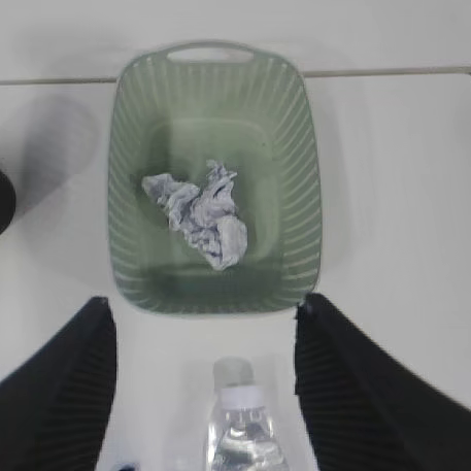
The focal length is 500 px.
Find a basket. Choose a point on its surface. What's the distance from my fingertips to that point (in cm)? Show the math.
Where the fingertips would meet: pixel (203, 310), depth ~ 12.1 cm
Basket: pixel (196, 104), depth ~ 47.4 cm
Forward = object depth - fingertip depth = 47.4 - 12.1 = 35.3 cm
Right of the fingertips ~ -1.0 cm
Down from the fingertips ~ -11.9 cm
Total distance = sqrt(forward**2 + right**2 + down**2) = sqrt(35.3**2 + (-1.0)**2 + (-11.9)**2) = 37.3 cm
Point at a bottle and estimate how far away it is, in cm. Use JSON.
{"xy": [241, 444], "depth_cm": 37.0}
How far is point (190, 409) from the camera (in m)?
0.41
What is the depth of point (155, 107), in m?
0.46
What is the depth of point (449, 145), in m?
0.49
